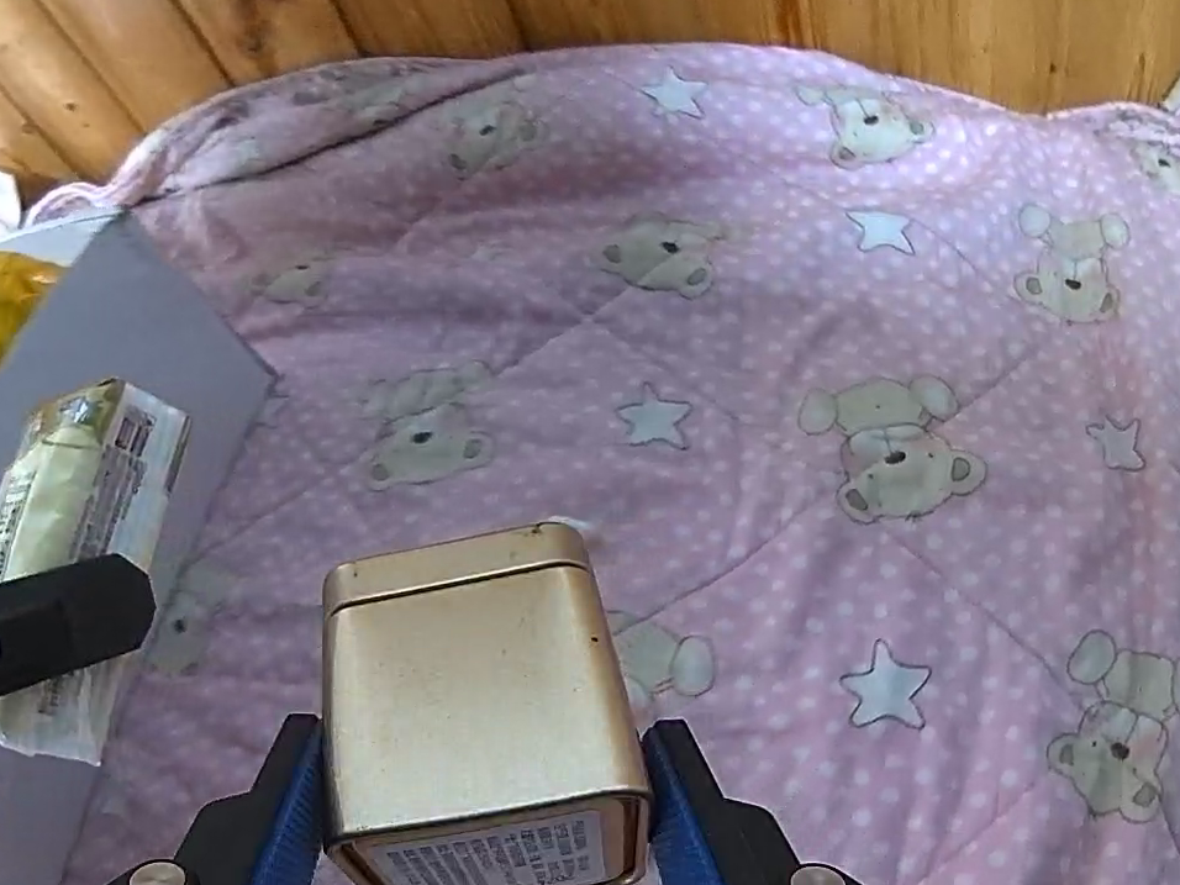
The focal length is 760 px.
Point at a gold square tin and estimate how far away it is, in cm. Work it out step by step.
Pixel: (479, 696)
Endpoints: (324, 756), (627, 697)
Apparent span = √((627 − 324)² + (756 − 697)²) = 309 px
True span ≈ 4.5 cm
Distance from the camera = focal length × true span ÷ apparent span = 760 × 4.5 ÷ 309 = 11.1 cm
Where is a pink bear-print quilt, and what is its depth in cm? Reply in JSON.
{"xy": [985, 338], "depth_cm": 23.2}
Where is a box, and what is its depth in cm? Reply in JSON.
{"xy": [146, 363], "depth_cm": 27.6}
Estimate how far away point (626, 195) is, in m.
0.318
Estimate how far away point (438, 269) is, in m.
0.323
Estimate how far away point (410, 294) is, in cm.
32.8
